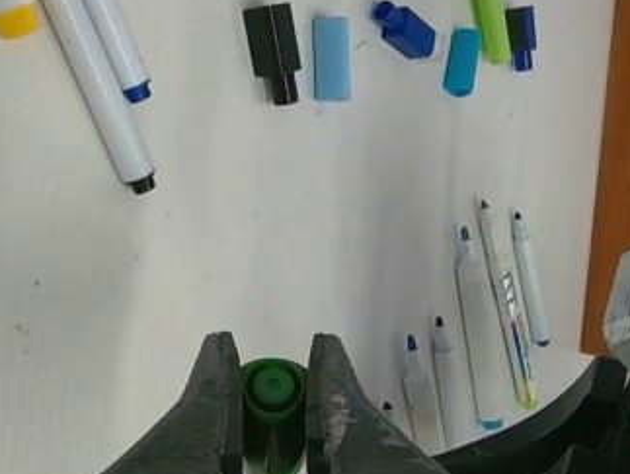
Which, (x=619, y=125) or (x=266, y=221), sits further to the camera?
(x=619, y=125)

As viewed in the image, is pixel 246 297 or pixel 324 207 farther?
pixel 324 207

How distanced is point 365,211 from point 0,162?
15.9 cm

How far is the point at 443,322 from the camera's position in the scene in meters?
0.36

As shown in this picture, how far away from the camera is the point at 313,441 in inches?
3.71

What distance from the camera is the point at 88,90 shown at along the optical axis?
20.6 cm

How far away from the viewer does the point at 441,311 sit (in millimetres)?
365

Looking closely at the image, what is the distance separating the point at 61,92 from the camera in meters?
0.20

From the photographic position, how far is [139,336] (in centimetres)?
22.7

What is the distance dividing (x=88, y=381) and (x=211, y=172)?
3.02 inches

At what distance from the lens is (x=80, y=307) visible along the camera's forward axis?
211 millimetres

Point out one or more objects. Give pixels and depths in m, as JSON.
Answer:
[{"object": "green cap", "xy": [274, 445], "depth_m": 0.124}]

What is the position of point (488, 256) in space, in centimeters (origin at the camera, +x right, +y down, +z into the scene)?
(8.9, 1.0, 39.6)

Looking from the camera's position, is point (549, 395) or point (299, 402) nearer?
point (299, 402)

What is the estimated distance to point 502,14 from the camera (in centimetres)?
37.6

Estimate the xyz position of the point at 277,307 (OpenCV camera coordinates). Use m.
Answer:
(-0.014, 0.025, 0.274)

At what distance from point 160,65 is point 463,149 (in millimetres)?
188

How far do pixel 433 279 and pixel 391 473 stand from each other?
28.0 cm
